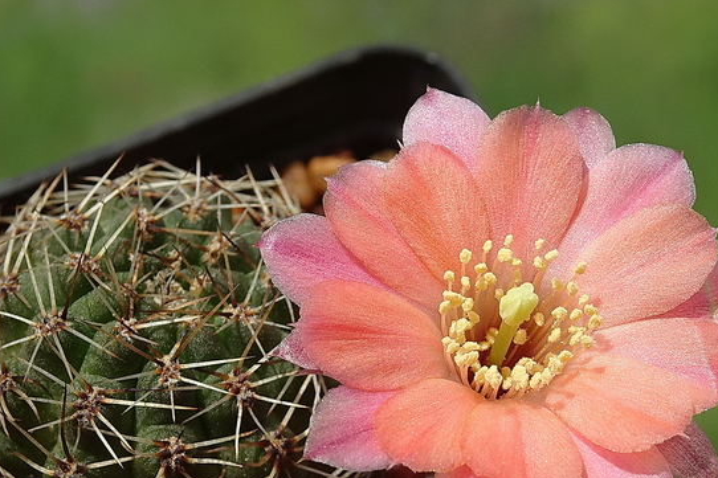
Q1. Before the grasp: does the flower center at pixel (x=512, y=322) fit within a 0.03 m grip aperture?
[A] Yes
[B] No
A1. A

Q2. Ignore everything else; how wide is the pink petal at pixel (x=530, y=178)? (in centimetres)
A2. 0.8 cm

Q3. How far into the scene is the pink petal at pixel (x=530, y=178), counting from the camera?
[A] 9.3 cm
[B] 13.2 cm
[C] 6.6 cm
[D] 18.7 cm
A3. B

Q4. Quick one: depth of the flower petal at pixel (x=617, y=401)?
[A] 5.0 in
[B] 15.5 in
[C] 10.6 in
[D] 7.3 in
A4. A

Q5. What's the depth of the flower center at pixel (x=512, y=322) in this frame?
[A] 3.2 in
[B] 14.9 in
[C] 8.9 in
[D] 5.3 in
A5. D

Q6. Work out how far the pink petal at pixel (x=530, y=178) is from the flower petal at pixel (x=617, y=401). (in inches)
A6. 0.8 in

